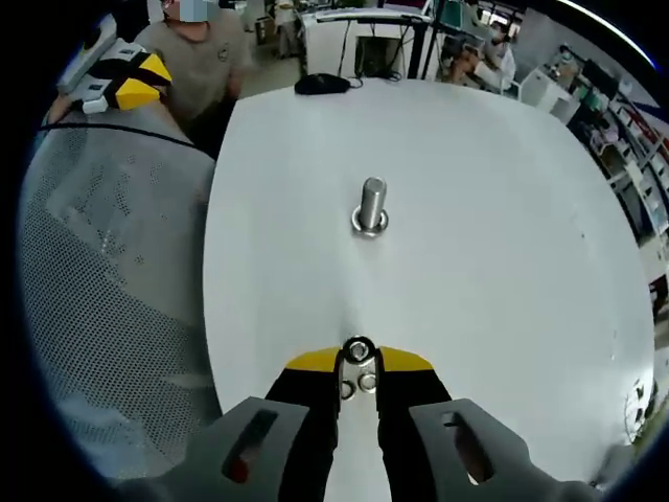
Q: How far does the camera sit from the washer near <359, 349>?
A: 125mm
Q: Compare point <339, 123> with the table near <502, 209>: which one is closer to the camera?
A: the table near <502, 209>
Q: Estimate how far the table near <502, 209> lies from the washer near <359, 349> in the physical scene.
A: 263mm
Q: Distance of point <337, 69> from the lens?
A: 1489mm
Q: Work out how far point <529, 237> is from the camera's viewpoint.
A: 227mm
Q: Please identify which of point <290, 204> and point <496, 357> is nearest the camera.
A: point <496, 357>
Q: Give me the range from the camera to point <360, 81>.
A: 396mm
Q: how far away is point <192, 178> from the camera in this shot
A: 247mm
